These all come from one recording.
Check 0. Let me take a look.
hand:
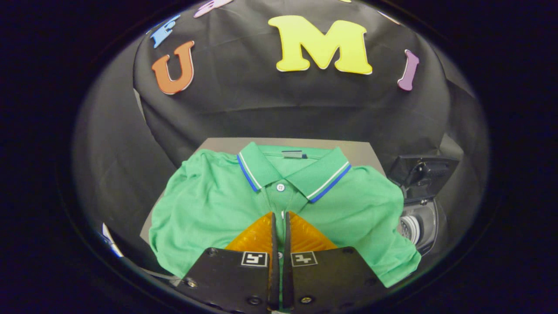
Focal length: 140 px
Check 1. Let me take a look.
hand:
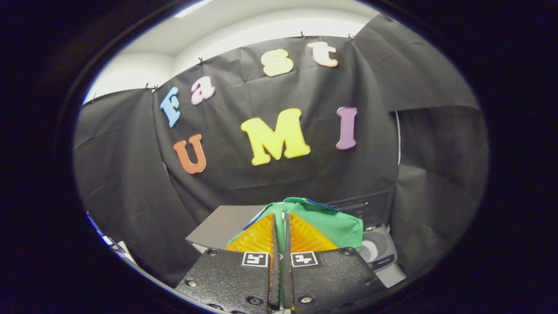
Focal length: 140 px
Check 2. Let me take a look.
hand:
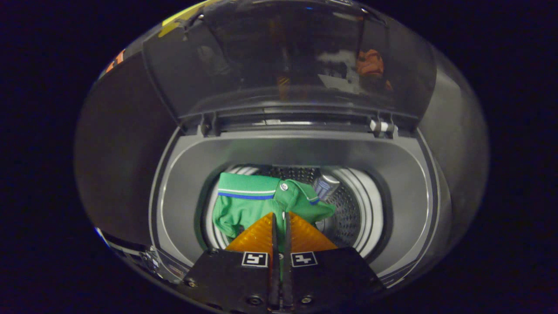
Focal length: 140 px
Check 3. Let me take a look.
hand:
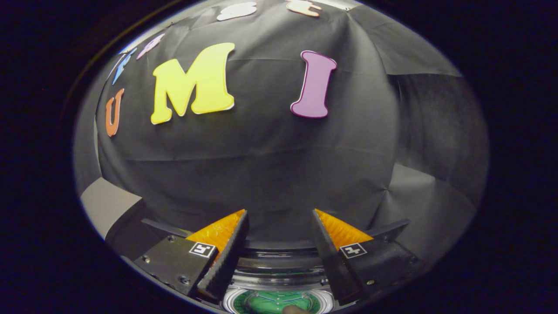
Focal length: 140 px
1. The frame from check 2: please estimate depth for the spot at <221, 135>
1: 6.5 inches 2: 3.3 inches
1
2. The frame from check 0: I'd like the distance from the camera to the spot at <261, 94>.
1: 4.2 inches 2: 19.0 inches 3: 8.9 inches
2
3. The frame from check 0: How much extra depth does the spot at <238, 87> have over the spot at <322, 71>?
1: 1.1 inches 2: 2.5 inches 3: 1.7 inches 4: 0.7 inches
2
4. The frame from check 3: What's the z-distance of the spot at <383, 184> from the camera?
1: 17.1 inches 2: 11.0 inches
1
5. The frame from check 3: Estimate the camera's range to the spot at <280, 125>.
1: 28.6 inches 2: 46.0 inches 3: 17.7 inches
3
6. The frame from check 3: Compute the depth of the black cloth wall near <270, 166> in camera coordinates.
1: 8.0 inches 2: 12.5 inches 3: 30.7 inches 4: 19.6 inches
4
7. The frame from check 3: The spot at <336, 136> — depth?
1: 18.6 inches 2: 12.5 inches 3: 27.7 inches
1
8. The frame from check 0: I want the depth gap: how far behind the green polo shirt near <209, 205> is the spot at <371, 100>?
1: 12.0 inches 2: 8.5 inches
1
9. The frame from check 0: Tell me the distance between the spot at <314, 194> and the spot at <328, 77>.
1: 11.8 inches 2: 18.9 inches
2
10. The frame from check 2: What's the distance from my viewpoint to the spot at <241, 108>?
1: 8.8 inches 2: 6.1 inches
2
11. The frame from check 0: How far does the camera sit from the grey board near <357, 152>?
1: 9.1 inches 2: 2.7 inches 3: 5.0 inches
1
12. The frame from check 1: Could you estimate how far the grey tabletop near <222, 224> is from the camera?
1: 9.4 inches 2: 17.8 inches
2
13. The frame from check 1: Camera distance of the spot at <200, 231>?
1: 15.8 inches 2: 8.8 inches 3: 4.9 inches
1
